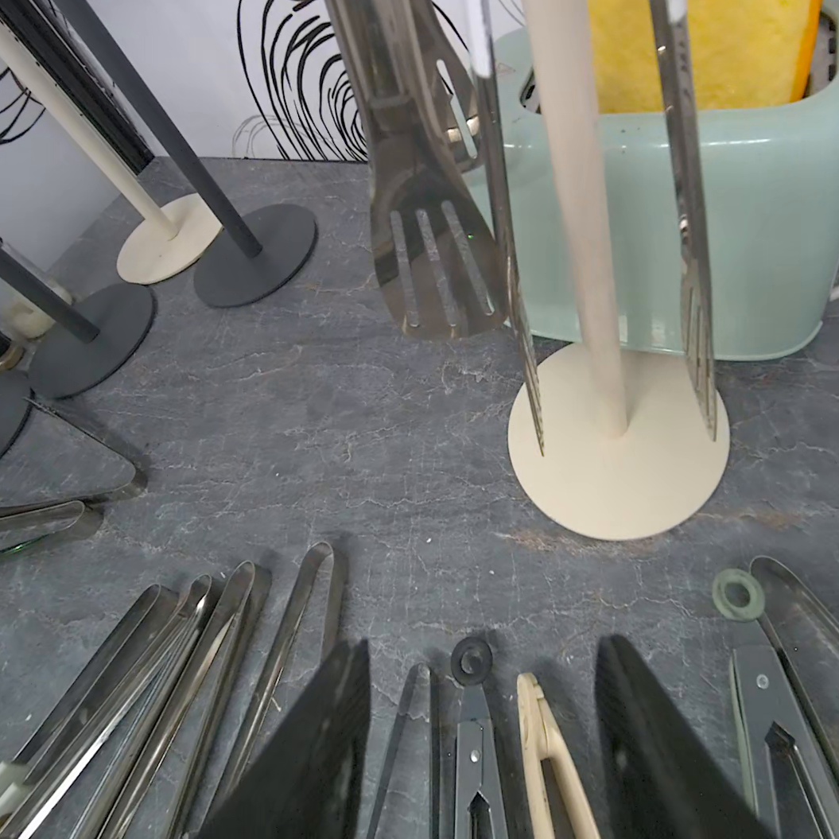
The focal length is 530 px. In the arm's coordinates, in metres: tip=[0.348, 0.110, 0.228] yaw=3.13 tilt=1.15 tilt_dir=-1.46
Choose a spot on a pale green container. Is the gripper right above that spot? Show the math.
Pale green container: pixel (784, 157)
Going straight down, the gripper lands at: (592, 761)
Gap right in the image ≈ 0.122 m
Gap up in the image ≈ 0.194 m
Image right, in the arm's axes = (cos(yaw), sin(yaw)) = (cos(3.13), sin(3.13)) = (-1.000, 0.012)
Image up, in the arm's axes = (-sin(yaw), cos(yaw)) = (-0.012, -1.000)
Move = gap right * image right + gap up * image up = 0.122 * (-1.000, 0.012) + 0.194 * (-0.012, -1.000) = (-0.124, -0.193) m
New position = tip + move = (0.348, 0.110) + (-0.124, -0.193) = (0.224, -0.083) m
Length of the move = sqrt((-0.124)^2 + (-0.193)^2) = 0.229 m
Lined up (within 0.02 m)? 0.229 >= 0.02, so no
